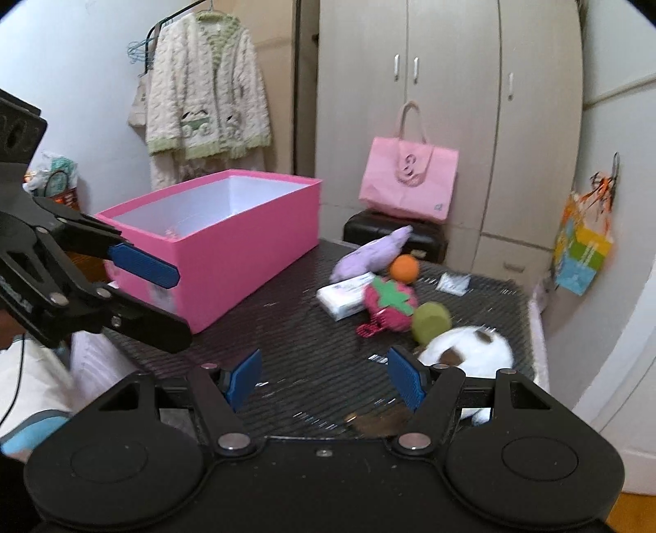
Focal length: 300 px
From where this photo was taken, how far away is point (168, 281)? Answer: About 20.0 centimetres
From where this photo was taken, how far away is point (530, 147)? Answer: About 84.1 centimetres
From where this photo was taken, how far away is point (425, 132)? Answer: About 97.9 centimetres
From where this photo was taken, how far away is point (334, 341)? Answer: About 31.6 centimetres
